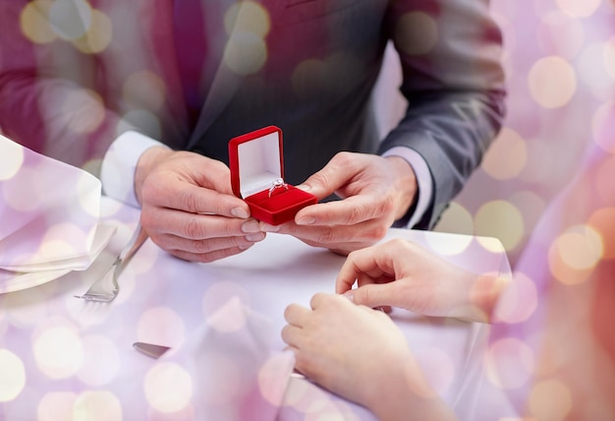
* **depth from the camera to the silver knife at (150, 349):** 76.3 centimetres
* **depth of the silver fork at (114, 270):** 86.8 centimetres
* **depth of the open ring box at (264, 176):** 85.2 centimetres
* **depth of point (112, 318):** 81.0 centimetres
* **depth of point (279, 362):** 73.0 centimetres
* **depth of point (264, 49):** 114.0 centimetres
